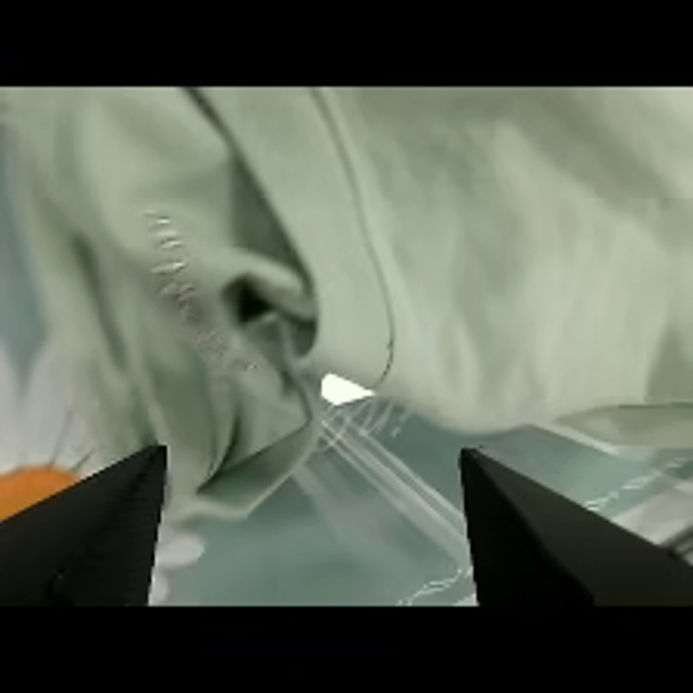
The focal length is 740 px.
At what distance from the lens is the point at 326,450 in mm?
272

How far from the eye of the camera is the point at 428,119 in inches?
9.47

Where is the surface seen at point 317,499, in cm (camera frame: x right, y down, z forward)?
(-0.2, 5.3, 27.9)

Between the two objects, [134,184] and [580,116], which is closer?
[134,184]

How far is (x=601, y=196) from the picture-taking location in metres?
0.296

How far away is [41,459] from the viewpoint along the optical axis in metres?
0.212

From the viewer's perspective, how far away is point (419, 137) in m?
0.242

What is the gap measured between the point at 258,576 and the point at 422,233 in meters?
0.140

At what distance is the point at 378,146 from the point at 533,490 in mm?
159

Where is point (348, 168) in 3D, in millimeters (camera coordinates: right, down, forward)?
(8, -59, 232)

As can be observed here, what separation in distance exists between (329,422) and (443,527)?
3.75 inches

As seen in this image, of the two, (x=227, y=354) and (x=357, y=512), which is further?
(x=357, y=512)

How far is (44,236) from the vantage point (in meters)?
0.193

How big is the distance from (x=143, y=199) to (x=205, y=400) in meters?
0.066

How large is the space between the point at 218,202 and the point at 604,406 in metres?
0.228

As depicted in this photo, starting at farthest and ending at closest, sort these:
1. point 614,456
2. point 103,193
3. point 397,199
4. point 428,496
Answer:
point 614,456, point 428,496, point 397,199, point 103,193

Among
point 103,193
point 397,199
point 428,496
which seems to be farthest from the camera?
point 428,496

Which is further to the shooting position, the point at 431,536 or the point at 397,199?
the point at 431,536

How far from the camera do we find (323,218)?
0.765 feet

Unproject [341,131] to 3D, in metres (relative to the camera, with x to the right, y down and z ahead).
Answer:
(0.006, -0.069, 0.226)

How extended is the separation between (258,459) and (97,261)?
90 mm

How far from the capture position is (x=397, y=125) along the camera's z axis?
0.235 m

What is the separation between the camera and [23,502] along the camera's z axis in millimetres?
213
